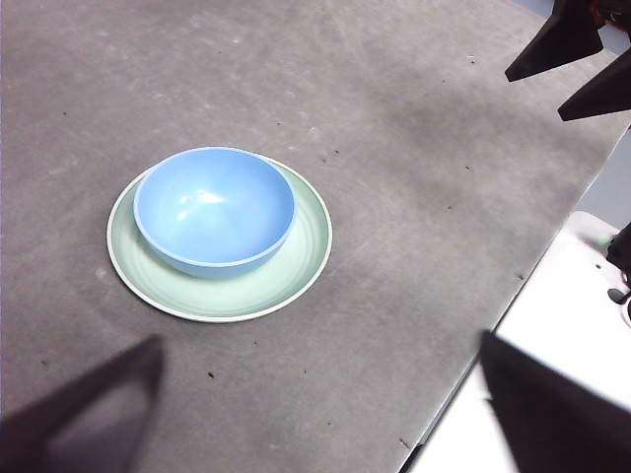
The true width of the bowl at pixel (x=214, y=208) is 0.136 meters.
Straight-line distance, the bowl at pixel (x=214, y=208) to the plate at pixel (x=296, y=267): 0.103 meters.
